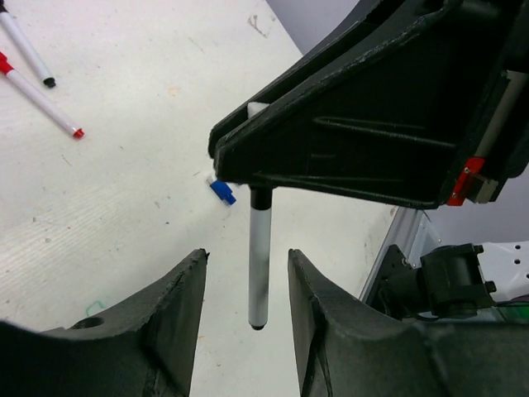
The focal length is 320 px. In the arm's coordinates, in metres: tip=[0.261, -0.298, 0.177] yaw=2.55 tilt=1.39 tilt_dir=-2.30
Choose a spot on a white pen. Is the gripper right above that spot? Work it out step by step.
White pen: pixel (15, 78)
Spot straight below the gripper: (251, 254)
Offset right in the picture ≈ -0.136 m
Offset up in the picture ≈ 0.168 m
Picture right, in the arm's axes = (cos(yaw), sin(yaw)) = (cos(2.55), sin(2.55)) = (-0.830, 0.558)
Picture up, in the arm's axes = (-sin(yaw), cos(yaw)) = (-0.558, -0.830)
Move = offset right × picture right + offset up × picture up = -0.136 × (-0.830, 0.558) + 0.168 × (-0.558, -0.830) = (0.019, -0.215) m
New position = tip + move = (0.261, -0.298) + (0.019, -0.215) = (0.280, -0.513) m
Length of the move = √(0.019² + (-0.215)²) = 0.216 m
Lined up (within 0.02 m)? 0.216 ≥ 0.02, so no
